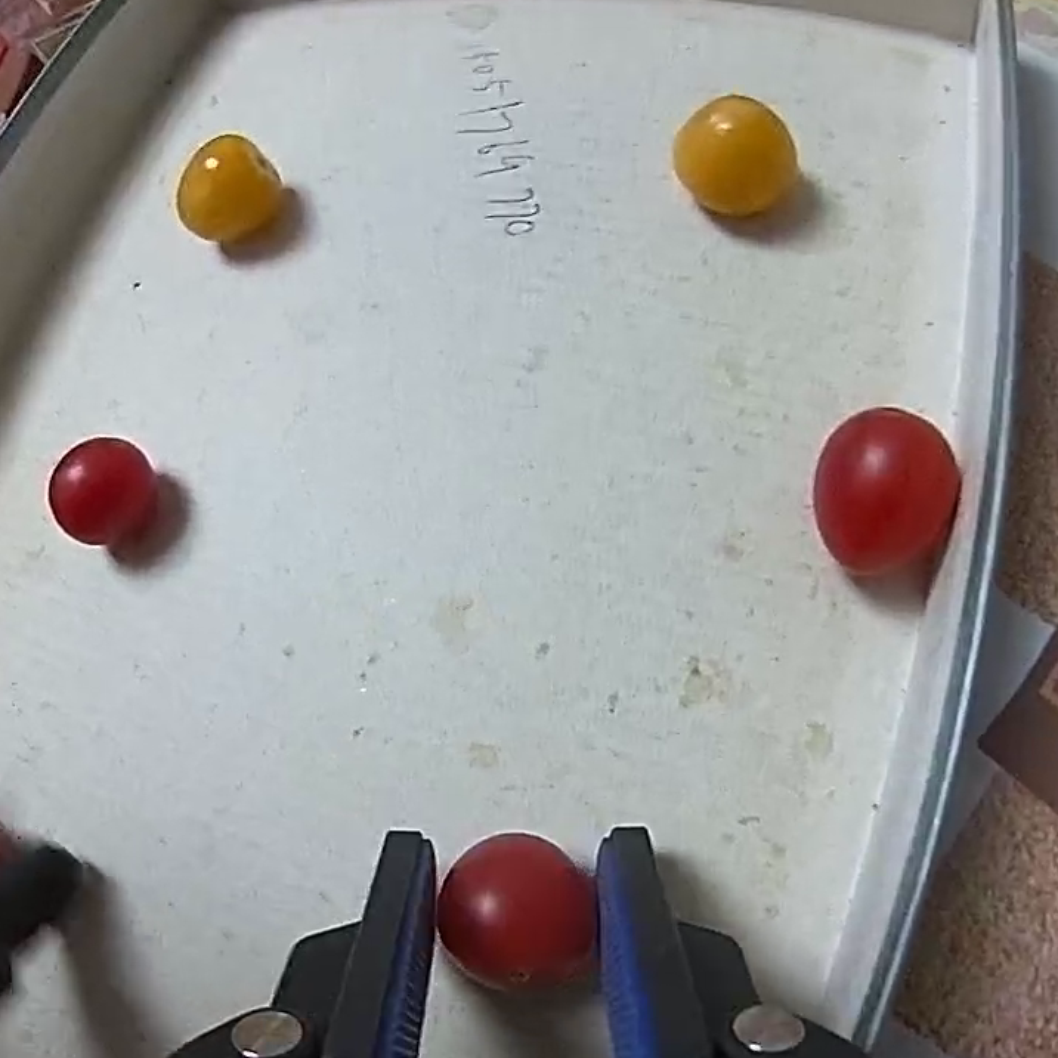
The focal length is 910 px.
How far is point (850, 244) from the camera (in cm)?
14.3
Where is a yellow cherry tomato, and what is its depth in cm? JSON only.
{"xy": [232, 192], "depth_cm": 15.8}
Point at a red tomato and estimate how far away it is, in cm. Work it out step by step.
Position in the image: (519, 906)
Opposite edges: (517, 834), (517, 986)
Apparent span = 986 - 834 = 152 px
Real span ≈ 2.0 cm
Distance from the camera = focal length × real span / apparent span = 910 × 2.0 / 152 = 12.0 cm
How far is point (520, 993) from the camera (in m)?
0.126
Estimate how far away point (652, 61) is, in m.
0.163
